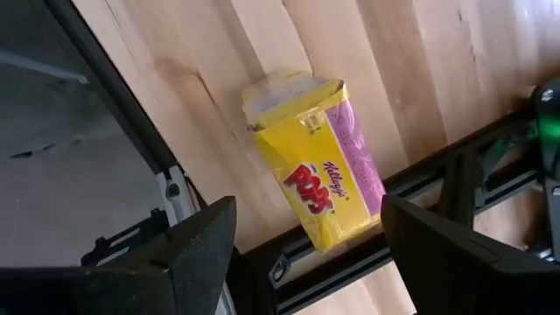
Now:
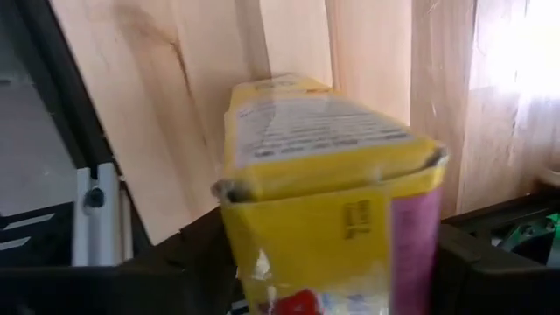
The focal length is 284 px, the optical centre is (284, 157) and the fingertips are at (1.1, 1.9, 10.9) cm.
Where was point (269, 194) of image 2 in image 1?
[269, 124]
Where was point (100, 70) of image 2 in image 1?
[157, 107]
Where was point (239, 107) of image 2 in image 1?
[248, 99]
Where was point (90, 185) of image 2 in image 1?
[167, 184]
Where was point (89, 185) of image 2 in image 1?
[166, 184]
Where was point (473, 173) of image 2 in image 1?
[452, 106]
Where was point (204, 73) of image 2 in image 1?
[220, 88]
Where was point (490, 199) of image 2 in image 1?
[475, 124]
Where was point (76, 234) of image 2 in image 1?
[168, 213]
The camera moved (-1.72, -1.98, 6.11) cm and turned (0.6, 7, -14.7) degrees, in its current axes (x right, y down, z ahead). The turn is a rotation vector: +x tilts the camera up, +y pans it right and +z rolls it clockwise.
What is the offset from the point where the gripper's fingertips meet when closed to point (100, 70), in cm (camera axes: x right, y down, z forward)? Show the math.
Match in image 1: (157, 107)
Lens distortion: small
Corrected for the turn = (157, 107) rotated by (-0.6, -7, 14.7) degrees = (132, 70)
Shift in x = 132 - 100 = 32 px
Pixels from centre = 132 - 284 = -152 px
Depth = (focal length * move right - pixels from centre * move ahead) / shift = (284 * (-1.72) - (-152) * 6.11) / 32 = (-488.48 - (-928.72)) / 32 = 440.24 / 32 = 13.8 cm
Right of the camera ≈ -9.1 cm
Down from the camera ≈ -4.3 cm
From the fingertips = (right, down, depth) - fingertips = (-9.1, -4.3, 13.8) - (1.1, 1.9, 10.9) = (-10.2, -6.2, 2.9) cm
Would closing now pinch that exact spot? no
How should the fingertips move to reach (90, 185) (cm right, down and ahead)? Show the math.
Match in image 1: (167, 184)
Lens distortion: small
Corrected for the turn = (167, 184) rotated by (-0.6, -7, 14.7) degrees = (121, 152)
Shift in y = 152 - 185 = -33 px
Pixels from centre = 152 - 157 = -5 px
Depth = (focal length * move down - pixels from centre * move ahead) / shift = (284 * (-1.98) - (-5) * 6.11) / (-33) = (-562.32 - (-30.55)) / (-33) = -531.77 / (-33) = 16.1 cm
Right of the camera = (x - centre x) * depth / focal length = (90 - 284) * 16.1 / 284 = -11.0 cm
Down from the camera = (y - centre y) * depth / focal length = (185 - 157) * 16.1 / 284 = 1.6 cm
From the fingertips = (right, down, depth) - fingertips = (-11.0, 1.6, 16.1) - (1.1, 1.9, 10.9) = (-12.1, -0.3, 5.2) cm
Would closing now pinch that exact spot? no
